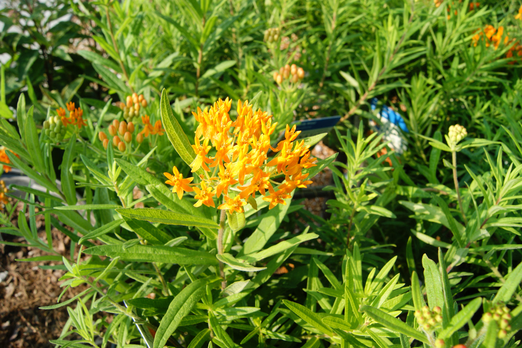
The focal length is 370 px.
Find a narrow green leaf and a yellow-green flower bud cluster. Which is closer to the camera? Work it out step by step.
Narrow green leaf: at (154, 254), depth ≈ 19.3 cm
Yellow-green flower bud cluster: at (119, 135), depth ≈ 25.6 cm
Depths: 19.3 < 25.6
Closer: narrow green leaf
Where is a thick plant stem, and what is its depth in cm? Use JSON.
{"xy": [220, 246], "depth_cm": 21.0}
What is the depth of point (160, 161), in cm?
27.6
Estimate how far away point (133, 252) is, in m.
0.19
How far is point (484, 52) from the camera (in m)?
0.36
